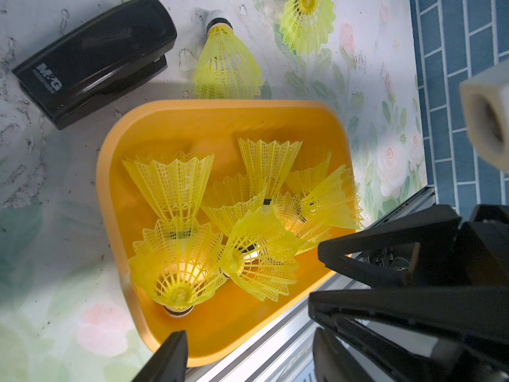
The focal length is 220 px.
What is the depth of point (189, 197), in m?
0.16
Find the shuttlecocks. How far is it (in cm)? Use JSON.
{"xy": [177, 281], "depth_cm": 15.5}
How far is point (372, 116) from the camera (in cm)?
41.6
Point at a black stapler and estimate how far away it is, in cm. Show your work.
Position in the image: (97, 57)
Edges: (31, 101), (172, 20)
Span in pixels = √((172 − 31)² + (101 − 20)²) = 163 px
True span ≈ 10.1 cm
Depth = focal length × true span ÷ span in pixels = 220 × 10.1 ÷ 163 = 13.6 cm
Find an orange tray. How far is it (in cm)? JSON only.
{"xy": [214, 108], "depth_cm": 15.1}
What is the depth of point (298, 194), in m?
0.24
